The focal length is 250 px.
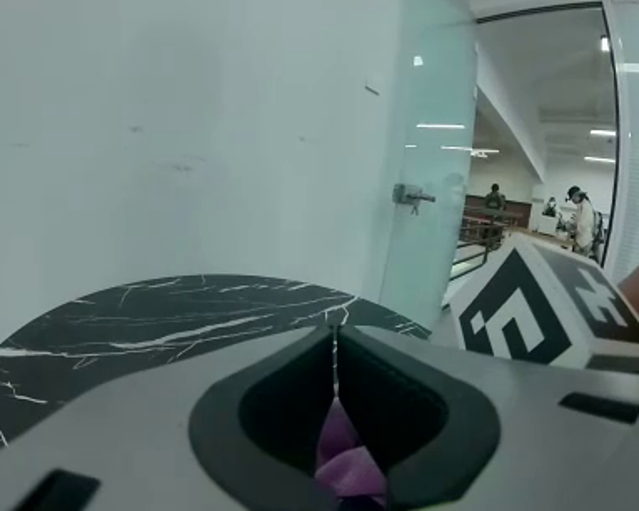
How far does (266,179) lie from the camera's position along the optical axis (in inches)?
28.45

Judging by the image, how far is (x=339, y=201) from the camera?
913 mm

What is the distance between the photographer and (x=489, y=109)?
2.171 m

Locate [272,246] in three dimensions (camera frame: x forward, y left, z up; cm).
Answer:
(80.2, 14.9, 2.7)

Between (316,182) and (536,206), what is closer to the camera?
(316,182)

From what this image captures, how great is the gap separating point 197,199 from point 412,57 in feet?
3.704

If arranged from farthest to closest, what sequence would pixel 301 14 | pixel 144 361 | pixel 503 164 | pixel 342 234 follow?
pixel 503 164, pixel 342 234, pixel 301 14, pixel 144 361

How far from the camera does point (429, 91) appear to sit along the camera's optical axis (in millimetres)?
1032

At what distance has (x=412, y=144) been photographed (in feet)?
3.499

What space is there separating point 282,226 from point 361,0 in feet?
3.109

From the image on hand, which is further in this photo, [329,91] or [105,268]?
[329,91]

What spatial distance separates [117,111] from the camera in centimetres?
44.0

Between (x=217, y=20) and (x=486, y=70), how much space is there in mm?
2684

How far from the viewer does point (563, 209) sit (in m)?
3.338

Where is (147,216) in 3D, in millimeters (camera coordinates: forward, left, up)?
(561, 430, 83)

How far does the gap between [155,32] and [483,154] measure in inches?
184.96

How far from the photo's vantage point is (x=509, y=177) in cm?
342.5
